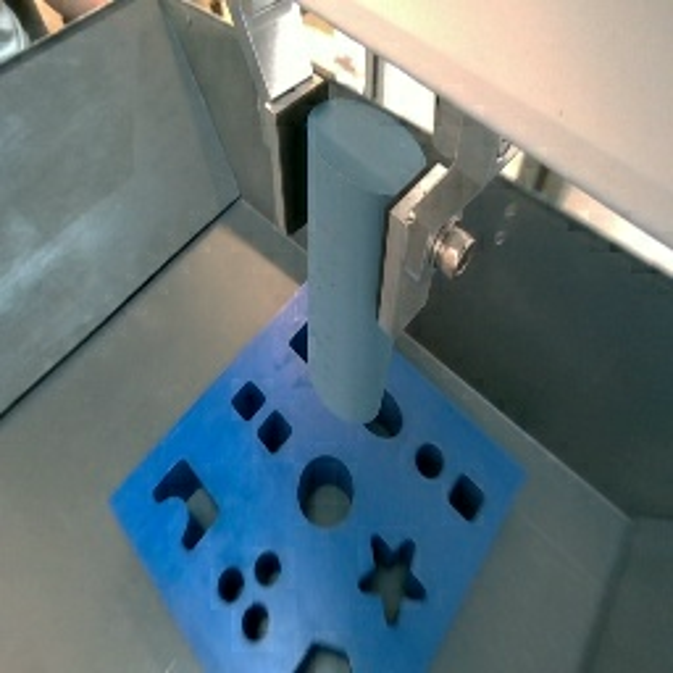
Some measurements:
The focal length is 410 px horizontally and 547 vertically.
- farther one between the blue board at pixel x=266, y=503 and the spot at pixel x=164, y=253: The spot at pixel x=164, y=253
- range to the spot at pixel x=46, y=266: 0.423 m
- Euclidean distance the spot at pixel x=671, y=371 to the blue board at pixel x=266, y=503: 0.292 m
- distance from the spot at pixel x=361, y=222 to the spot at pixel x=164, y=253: 0.418 m
